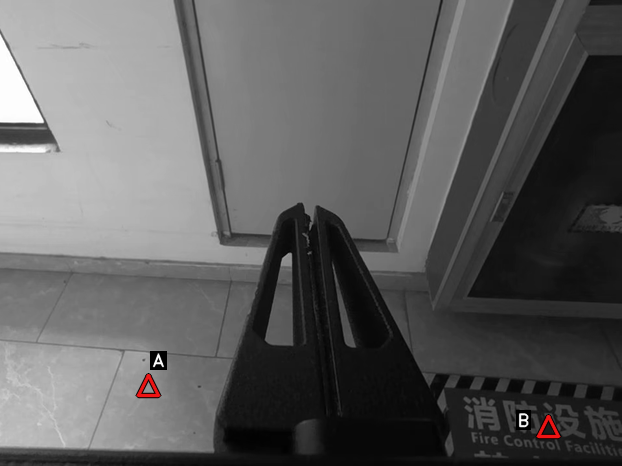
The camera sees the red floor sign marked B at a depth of 119.2 centimeters.
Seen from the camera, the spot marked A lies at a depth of 122.7 centimeters.
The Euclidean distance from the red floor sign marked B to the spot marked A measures 112.3 centimeters.
